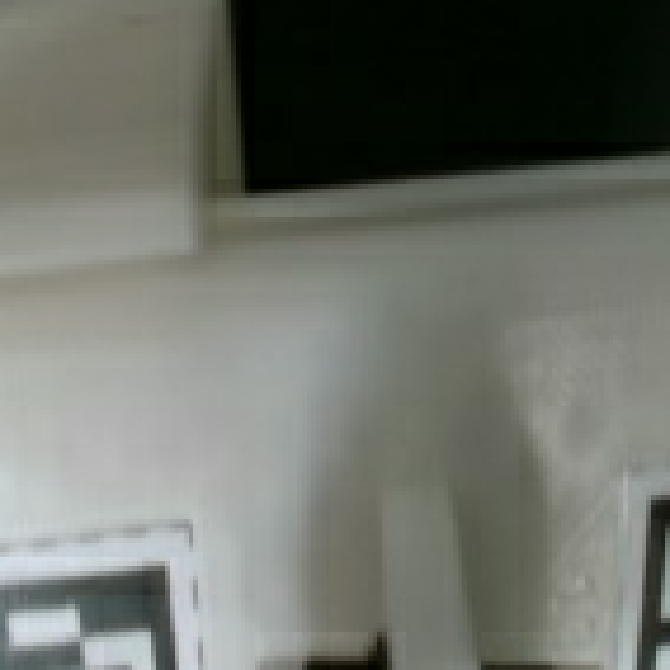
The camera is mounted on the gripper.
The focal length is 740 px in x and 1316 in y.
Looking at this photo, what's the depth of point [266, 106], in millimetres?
Close to 130 mm.
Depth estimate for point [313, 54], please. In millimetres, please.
The depth is 128 mm.
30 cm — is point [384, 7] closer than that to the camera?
yes
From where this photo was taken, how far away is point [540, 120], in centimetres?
Close to 13.3 cm.
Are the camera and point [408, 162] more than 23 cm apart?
no
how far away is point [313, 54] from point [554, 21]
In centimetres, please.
Best guess: 4.2 cm.
